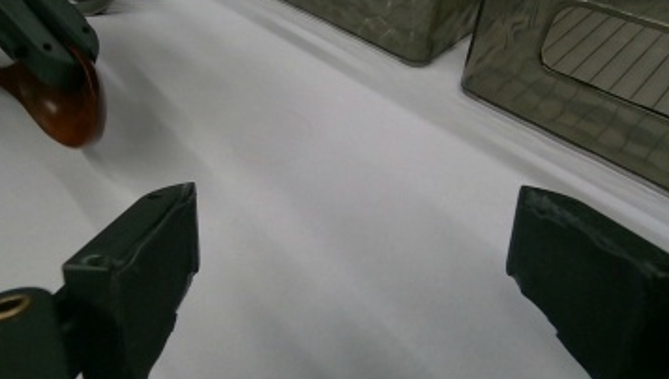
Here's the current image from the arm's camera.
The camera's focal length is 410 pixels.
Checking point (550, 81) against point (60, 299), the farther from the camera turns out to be point (550, 81).
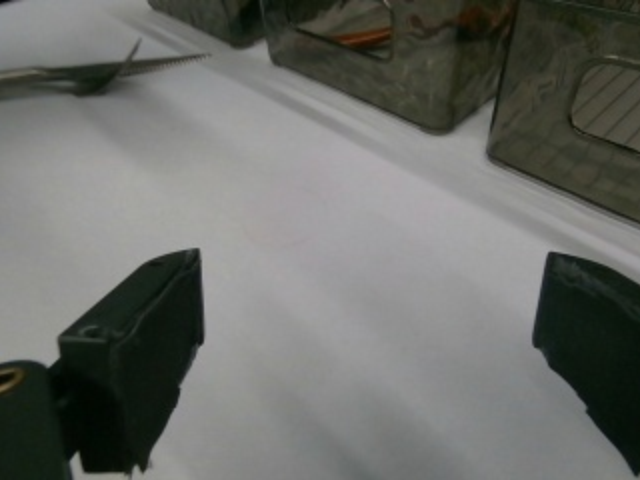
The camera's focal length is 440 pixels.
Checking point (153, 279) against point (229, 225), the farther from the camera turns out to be point (229, 225).
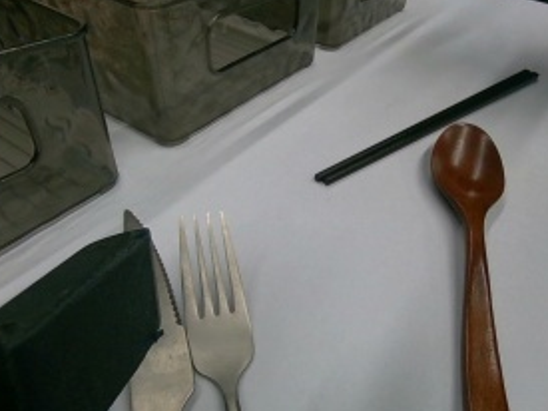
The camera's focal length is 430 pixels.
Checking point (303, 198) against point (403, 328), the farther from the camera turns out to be point (303, 198).
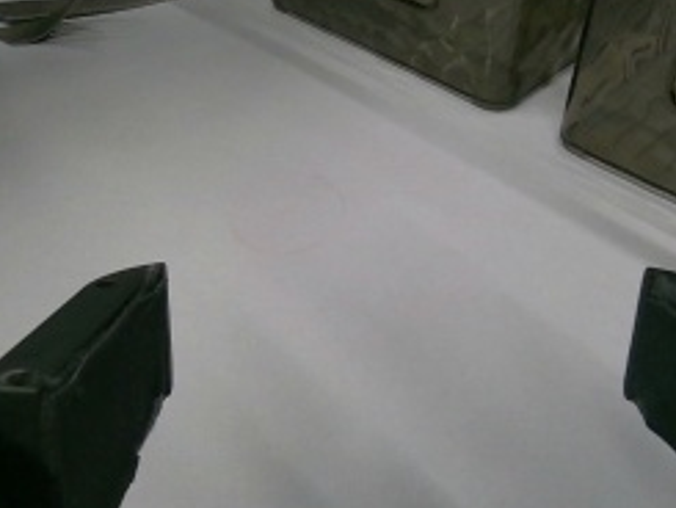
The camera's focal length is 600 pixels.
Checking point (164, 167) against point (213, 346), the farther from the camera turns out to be point (164, 167).
